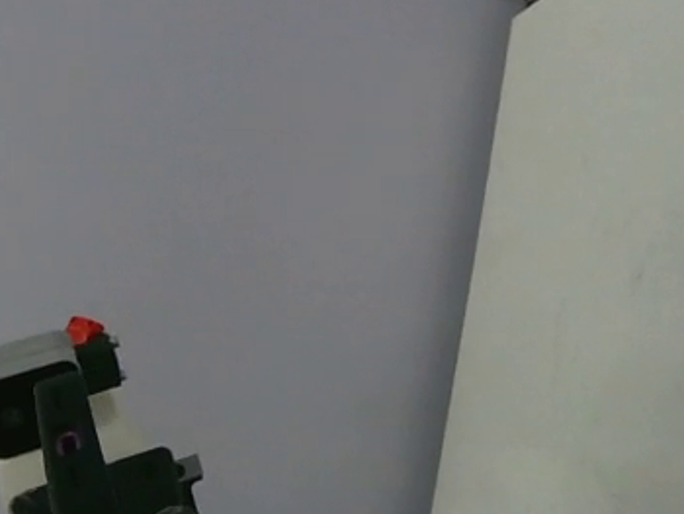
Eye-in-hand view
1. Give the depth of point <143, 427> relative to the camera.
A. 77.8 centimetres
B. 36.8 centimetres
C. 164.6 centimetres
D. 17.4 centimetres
A
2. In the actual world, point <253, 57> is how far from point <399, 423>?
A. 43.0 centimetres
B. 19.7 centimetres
A
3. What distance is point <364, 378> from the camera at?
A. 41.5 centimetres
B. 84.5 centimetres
B
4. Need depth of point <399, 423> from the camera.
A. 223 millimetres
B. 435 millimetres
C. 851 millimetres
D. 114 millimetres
C
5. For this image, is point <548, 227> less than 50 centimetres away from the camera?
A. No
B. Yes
A
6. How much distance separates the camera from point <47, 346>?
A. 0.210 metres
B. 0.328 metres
B
